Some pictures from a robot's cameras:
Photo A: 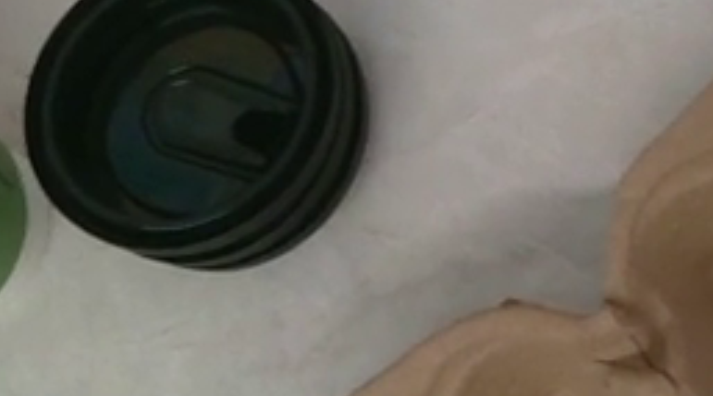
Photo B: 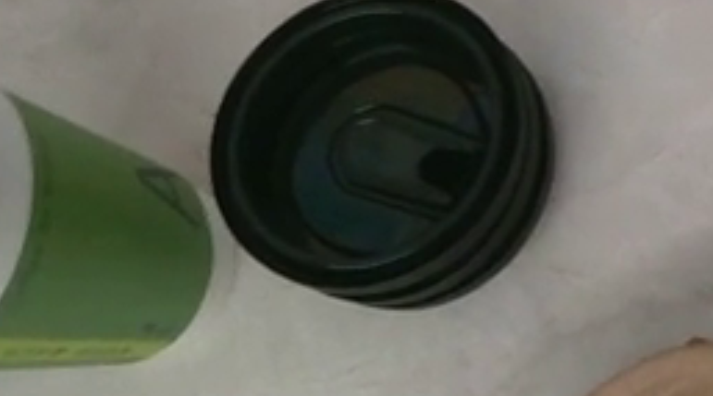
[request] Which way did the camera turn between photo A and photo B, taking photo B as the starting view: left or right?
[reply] Right
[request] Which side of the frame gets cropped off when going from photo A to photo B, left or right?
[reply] Right
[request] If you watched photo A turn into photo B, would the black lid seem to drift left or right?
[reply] Right
